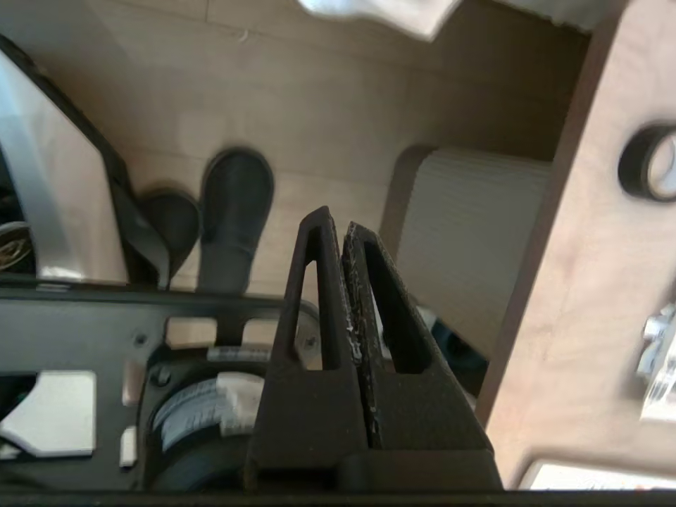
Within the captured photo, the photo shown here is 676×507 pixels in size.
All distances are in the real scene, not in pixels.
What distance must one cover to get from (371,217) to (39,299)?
2.235 feet

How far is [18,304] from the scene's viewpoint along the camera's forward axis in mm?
221

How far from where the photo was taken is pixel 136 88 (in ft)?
2.15

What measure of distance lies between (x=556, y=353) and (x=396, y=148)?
518 millimetres

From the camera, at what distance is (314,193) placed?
2.639 ft

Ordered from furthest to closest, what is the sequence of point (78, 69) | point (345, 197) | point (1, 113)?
point (345, 197) > point (78, 69) > point (1, 113)

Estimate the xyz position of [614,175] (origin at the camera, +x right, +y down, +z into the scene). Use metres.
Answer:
(0.189, -0.054, 0.323)

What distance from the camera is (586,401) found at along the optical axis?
0.41 metres

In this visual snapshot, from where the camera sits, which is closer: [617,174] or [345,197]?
[617,174]

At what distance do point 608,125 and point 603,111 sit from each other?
0.036ft

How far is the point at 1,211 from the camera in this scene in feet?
1.50

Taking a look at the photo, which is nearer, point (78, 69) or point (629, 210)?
point (629, 210)

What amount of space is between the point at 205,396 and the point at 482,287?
1.562 ft

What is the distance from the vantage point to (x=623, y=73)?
0.971 feet

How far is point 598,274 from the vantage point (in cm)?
35.3

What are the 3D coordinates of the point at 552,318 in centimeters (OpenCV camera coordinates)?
(16.4, 5.0, 35.9)

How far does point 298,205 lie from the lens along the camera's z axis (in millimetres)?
806

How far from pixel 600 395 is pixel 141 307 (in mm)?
389

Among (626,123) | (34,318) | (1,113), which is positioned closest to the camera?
(34,318)

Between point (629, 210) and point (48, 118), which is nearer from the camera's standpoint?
point (629, 210)

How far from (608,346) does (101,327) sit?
38.2 cm

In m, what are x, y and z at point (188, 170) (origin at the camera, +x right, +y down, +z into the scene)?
(-0.245, -0.135, 0.726)

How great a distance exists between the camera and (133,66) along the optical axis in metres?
0.64
